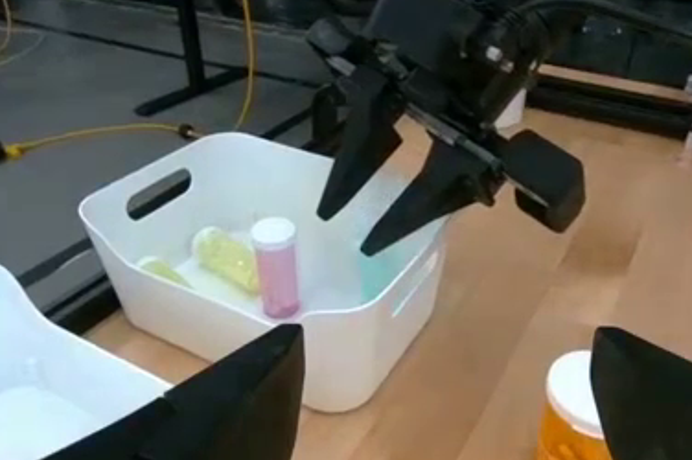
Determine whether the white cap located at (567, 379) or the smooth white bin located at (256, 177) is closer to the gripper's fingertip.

the white cap

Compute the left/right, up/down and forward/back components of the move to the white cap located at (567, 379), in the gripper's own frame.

right: 6.5 cm, down: 8.5 cm, forward: 13.0 cm

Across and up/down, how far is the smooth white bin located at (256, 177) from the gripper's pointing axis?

left: 11.2 cm, down: 3.9 cm

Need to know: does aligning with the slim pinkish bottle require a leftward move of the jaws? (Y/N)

Y

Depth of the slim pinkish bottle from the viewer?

34.8 cm

